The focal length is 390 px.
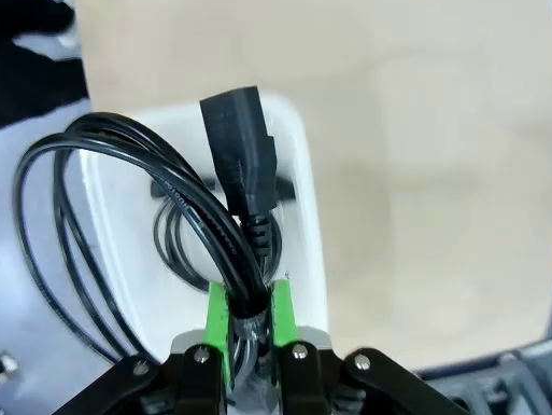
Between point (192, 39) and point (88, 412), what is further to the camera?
point (192, 39)

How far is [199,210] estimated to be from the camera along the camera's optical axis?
12.5cm

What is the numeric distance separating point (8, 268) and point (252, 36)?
1.862 metres

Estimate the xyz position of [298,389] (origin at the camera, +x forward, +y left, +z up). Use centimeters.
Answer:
(9.0, -0.6, -4.5)

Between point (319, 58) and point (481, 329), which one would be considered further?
point (481, 329)

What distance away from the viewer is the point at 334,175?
0.442 meters

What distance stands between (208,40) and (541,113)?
1.356 ft

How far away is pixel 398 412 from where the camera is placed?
8.5 cm

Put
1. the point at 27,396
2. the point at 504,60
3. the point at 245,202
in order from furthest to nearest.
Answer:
1. the point at 27,396
2. the point at 504,60
3. the point at 245,202

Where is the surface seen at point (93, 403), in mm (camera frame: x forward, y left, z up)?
(80, 44, -49)

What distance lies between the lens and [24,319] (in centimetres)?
171.2

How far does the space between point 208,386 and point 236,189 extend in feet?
0.209

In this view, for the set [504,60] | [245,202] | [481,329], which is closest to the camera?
[245,202]

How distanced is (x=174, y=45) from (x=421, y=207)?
1.127 feet

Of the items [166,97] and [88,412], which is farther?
[166,97]

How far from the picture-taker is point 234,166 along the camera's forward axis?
125 millimetres

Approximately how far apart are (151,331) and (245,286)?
13.45 inches

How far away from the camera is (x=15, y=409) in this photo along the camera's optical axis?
2008 millimetres

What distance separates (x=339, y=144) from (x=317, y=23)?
13.7 cm

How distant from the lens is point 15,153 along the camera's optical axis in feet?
4.626

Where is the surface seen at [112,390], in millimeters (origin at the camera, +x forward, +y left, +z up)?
(86, 41, -47)

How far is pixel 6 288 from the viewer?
5.440 ft

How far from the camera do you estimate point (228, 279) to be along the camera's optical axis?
0.132 meters
